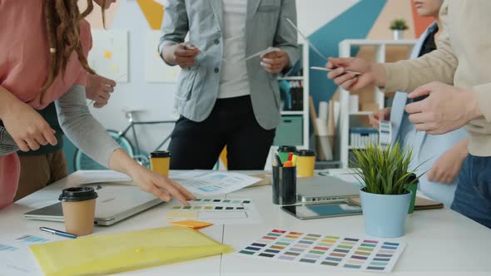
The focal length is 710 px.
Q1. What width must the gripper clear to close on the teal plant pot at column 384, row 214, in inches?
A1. 3.9 inches.

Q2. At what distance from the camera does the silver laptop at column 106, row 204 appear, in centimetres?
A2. 173.3 centimetres.

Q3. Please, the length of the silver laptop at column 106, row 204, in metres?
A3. 0.333 metres.

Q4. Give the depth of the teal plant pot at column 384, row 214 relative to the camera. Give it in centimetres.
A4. 152.9 centimetres.

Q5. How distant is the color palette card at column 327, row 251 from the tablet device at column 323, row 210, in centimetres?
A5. 27.7 centimetres.

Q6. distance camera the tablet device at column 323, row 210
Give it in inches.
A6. 67.8 inches.

